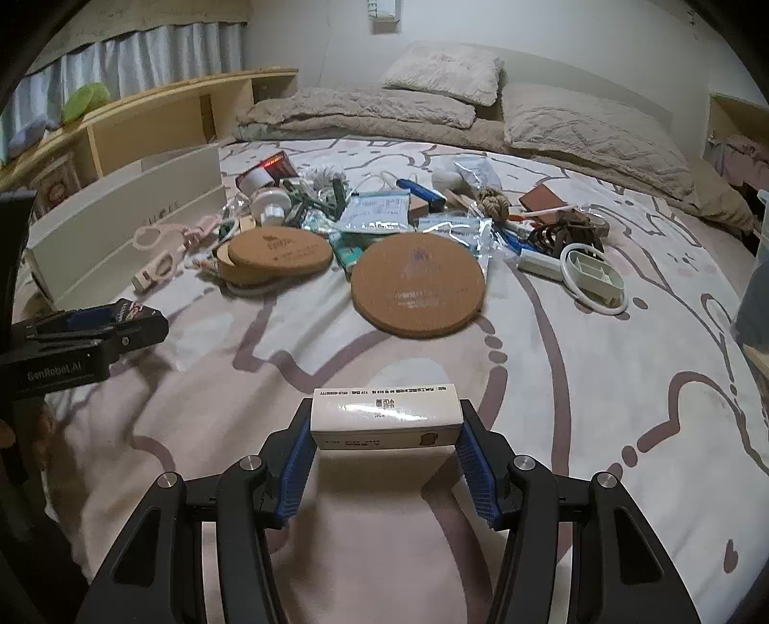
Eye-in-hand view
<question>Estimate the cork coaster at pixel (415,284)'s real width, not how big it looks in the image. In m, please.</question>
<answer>0.096 m</answer>
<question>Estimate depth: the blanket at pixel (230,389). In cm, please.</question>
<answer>15.5 cm</answer>
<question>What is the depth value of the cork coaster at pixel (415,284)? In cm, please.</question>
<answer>20.8 cm</answer>
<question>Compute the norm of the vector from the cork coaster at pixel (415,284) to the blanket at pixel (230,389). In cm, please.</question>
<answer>14.0 cm</answer>
